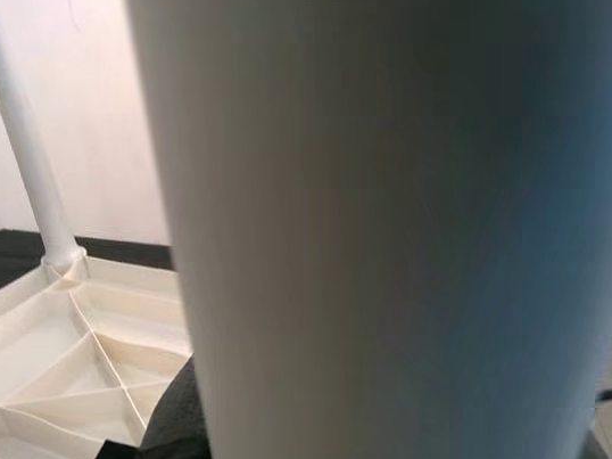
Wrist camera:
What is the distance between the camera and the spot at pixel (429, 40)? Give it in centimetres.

4.2 centimeters

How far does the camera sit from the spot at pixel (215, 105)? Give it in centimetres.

4.9 centimeters

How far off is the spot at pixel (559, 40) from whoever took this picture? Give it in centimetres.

4.2 centimeters

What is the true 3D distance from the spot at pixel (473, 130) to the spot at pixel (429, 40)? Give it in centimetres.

0.9 centimeters

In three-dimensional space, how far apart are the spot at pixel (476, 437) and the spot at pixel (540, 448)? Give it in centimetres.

1.2 centimeters

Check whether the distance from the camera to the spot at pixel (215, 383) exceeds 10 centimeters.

No

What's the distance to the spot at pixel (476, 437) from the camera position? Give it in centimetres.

5.5 centimeters

